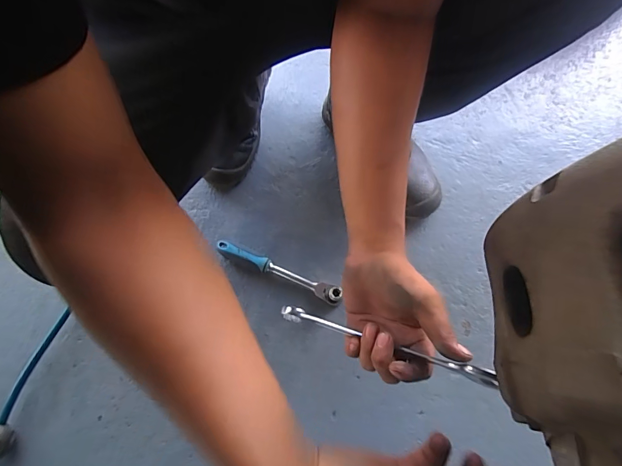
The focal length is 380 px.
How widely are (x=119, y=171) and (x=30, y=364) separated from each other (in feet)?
1.920

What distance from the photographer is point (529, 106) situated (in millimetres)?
781

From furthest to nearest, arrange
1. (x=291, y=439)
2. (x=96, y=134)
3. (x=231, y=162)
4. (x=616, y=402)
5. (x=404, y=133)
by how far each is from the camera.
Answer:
(x=231, y=162) > (x=404, y=133) > (x=291, y=439) > (x=96, y=134) > (x=616, y=402)

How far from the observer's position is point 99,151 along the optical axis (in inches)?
8.59

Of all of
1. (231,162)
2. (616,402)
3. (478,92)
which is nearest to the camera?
(616,402)

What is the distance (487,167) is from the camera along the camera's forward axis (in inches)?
29.00

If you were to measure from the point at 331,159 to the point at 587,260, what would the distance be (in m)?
0.623

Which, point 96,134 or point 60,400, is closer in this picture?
point 96,134

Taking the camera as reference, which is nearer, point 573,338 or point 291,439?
point 573,338

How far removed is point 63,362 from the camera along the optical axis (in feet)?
2.126

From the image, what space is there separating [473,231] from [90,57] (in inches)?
24.76

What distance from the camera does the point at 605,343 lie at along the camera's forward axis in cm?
13.6

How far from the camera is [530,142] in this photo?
751 millimetres

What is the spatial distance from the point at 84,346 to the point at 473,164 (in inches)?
30.96

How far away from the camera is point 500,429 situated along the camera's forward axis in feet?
1.969

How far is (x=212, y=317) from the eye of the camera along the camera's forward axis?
24.7 cm

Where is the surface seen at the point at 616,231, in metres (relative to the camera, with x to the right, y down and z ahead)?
(0.110, -0.001, 0.137)

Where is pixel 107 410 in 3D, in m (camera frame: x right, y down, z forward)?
(-0.333, 0.290, 0.621)

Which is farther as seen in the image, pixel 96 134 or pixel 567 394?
pixel 96 134

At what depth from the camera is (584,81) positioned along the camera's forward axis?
795 millimetres

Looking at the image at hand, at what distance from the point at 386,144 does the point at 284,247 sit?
0.374 m

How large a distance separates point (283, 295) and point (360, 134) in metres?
0.370

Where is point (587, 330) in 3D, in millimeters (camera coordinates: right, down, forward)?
(105, 37, 144)
